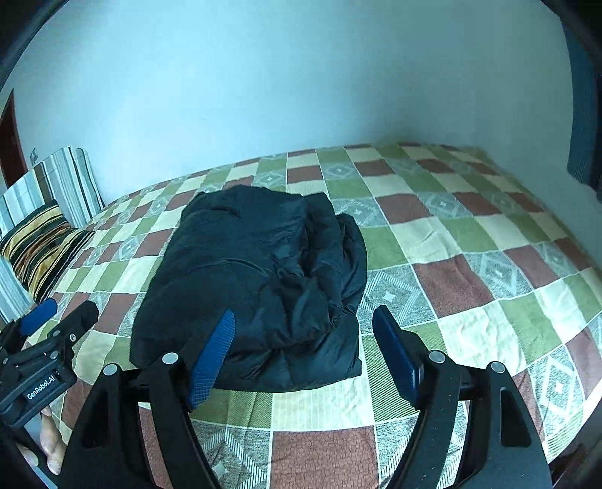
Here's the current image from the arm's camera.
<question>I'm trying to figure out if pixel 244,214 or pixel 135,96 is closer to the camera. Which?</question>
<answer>It's pixel 244,214.</answer>
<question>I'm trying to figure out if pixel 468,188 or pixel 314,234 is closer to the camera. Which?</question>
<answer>It's pixel 314,234.</answer>
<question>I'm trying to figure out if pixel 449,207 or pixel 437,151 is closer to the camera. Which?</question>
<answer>It's pixel 449,207.</answer>
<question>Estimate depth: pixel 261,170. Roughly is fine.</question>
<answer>Roughly 69 cm from the viewpoint.</answer>
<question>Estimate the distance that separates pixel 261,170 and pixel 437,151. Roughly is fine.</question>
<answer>I'd say 62 cm.</answer>
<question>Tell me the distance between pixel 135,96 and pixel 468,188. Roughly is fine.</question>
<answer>approx 126 cm</answer>
